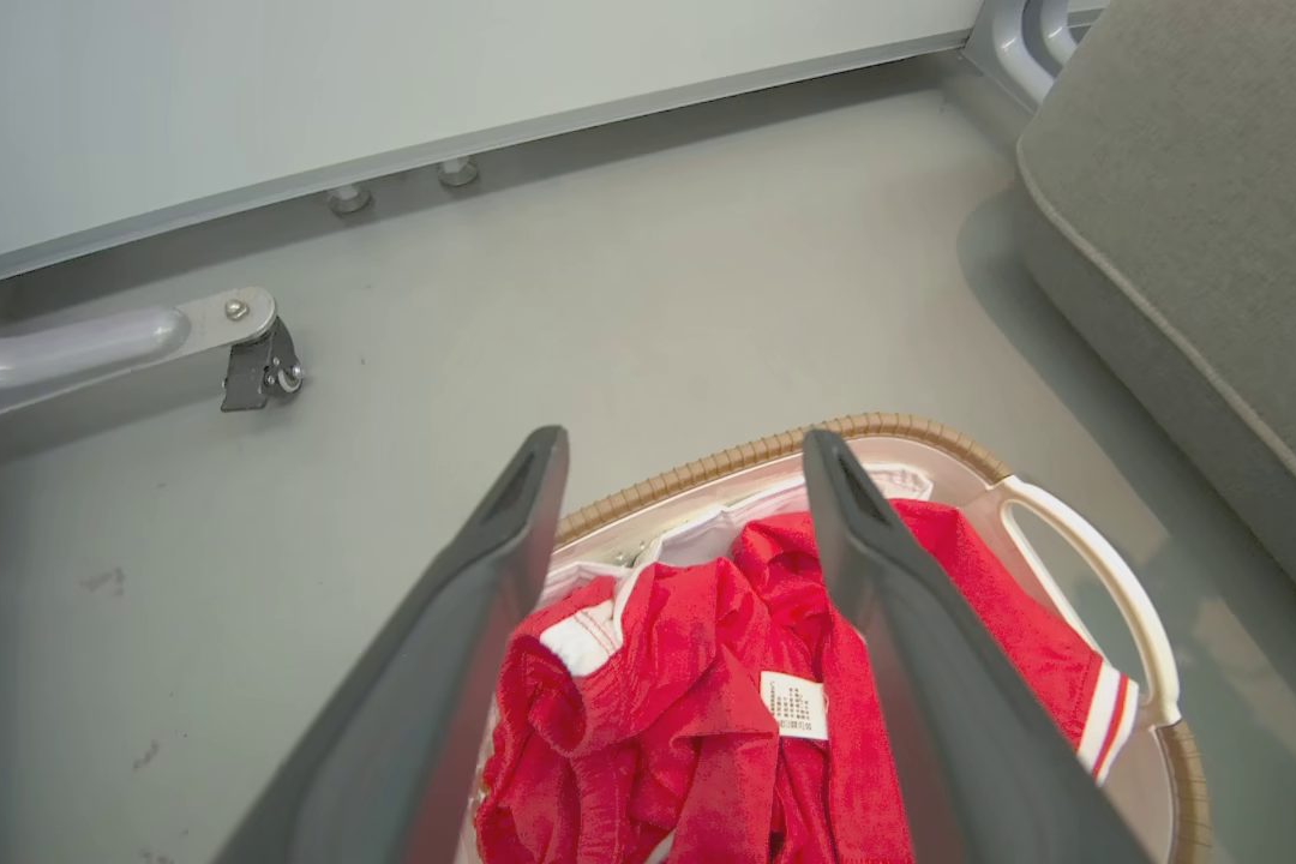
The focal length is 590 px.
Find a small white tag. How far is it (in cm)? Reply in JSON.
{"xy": [793, 694], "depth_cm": 25.9}
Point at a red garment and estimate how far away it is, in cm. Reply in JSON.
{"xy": [645, 751], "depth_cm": 24.5}
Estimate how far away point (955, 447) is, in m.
0.28
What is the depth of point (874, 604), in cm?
7.5
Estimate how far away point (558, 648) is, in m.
0.21
